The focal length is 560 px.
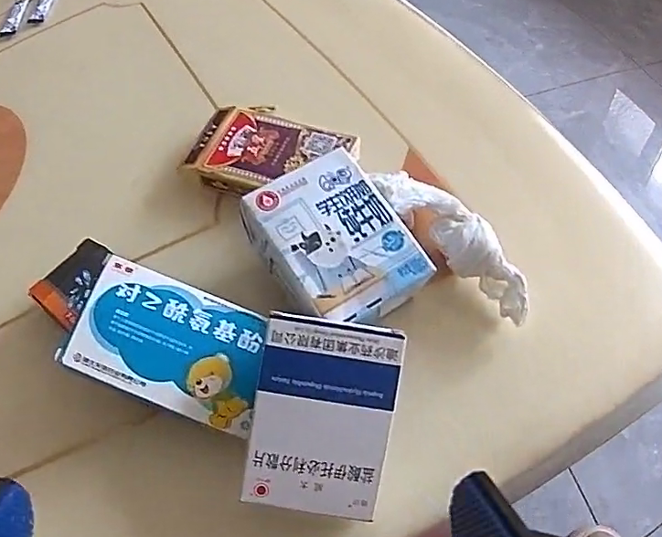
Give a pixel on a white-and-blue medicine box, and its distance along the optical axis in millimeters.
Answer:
(325,417), 234 millimeters

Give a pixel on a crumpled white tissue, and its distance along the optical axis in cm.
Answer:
[471, 248], 29.5 cm

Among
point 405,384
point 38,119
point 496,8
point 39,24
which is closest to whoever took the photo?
point 405,384

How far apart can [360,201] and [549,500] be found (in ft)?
1.959

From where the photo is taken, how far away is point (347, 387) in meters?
0.236

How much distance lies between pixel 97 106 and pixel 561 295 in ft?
1.229

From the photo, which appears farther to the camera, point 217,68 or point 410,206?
point 217,68

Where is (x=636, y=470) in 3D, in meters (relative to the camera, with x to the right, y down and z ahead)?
(0.459, 0.275, 0.698)

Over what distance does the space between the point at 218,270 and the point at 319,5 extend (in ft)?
0.993

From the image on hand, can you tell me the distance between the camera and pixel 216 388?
9.99 inches

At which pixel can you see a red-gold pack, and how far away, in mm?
(270,148), 352 mm

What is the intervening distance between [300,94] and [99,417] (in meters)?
0.273

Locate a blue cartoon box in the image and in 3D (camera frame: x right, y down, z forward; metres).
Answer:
(165, 353), at (-0.077, 0.040, 0.253)

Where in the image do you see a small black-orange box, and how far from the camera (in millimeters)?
(69, 285), 292 millimeters

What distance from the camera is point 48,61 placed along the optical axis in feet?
1.542

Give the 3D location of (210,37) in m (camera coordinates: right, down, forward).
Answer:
(-0.100, -0.209, 0.466)

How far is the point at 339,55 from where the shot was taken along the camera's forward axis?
17.42 inches

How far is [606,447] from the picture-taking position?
71.8 centimetres

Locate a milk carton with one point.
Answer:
[334, 235]

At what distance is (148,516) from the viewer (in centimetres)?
25.0

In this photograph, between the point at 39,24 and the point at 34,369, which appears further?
the point at 39,24

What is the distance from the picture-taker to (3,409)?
0.280m

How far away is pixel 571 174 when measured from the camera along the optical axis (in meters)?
0.369
